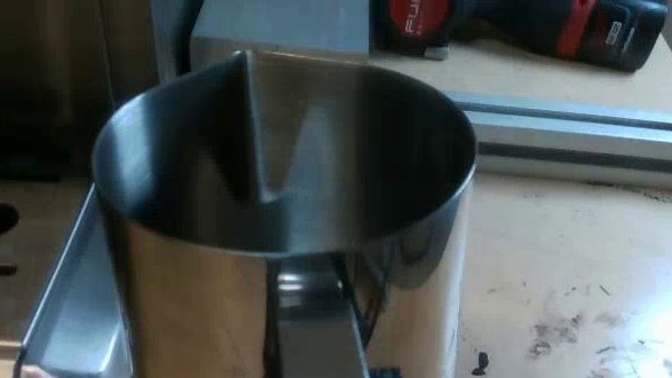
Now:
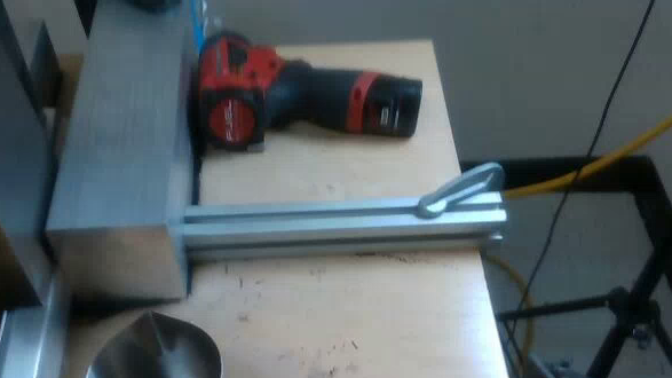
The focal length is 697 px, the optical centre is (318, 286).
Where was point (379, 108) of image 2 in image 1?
[609, 21]
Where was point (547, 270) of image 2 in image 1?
hidden
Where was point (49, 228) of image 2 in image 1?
[198, 35]
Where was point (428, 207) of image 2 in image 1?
out of view
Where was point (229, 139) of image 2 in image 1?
[408, 31]
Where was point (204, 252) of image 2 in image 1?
hidden
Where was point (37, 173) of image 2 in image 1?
out of view
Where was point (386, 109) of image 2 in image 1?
[618, 23]
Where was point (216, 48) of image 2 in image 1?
out of view
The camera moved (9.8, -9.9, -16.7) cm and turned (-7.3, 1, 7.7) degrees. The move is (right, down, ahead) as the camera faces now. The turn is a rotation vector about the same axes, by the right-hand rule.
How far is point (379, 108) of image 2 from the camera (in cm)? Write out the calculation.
Same point in image 1: (609, 21)
Lens distortion: small
Corrected for the turn = (609, 21) rotated by (7.3, -1, -7.7) degrees = (566, -123)
Parallax in y = -123 - 108 = -231 px
Pixels from centre = -123 - 286 = -409 px
Depth = (focal length × move down - pixels from centre × move ahead) / parallax = (697 × (-9.9) - (-409) × (-16.7)) / (-231) = (-6900.3 - 6830.3) / (-231) = -13730.6 / (-231) = 59.4 cm
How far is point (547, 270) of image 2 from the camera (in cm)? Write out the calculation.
Same point in image 1: hidden, so can't triangulate
Depth by eye ≈ 154.5 cm
